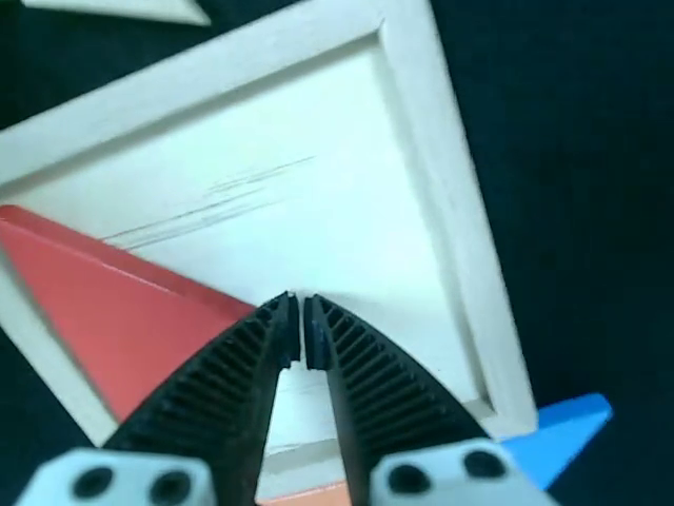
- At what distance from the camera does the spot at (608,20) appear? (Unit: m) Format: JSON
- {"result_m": 0.109}
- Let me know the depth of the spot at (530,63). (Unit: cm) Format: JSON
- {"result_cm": 11.2}
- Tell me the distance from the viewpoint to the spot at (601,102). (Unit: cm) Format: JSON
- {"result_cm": 11.6}
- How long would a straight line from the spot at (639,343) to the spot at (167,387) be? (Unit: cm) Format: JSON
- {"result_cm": 13.2}
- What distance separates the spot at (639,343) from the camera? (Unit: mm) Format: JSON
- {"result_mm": 142}
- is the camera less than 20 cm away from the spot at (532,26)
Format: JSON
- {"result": true}
